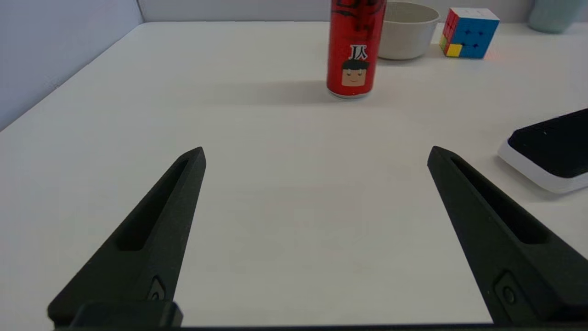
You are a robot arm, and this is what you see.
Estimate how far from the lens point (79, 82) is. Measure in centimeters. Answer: 40.0 centimeters
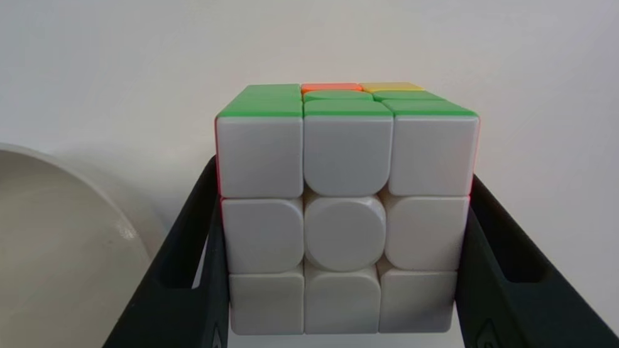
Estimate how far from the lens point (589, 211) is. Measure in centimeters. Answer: 20.6 centimeters
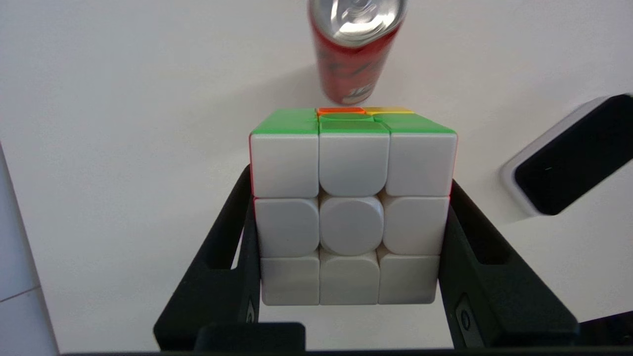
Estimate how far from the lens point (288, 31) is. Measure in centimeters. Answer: 33.6 centimeters
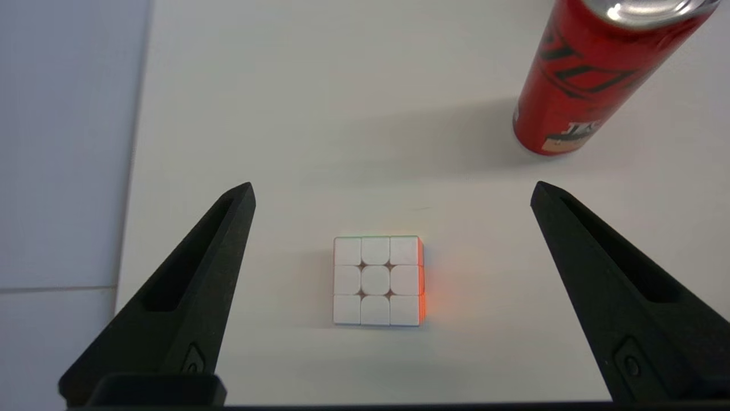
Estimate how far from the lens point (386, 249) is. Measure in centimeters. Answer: 23.5 centimeters
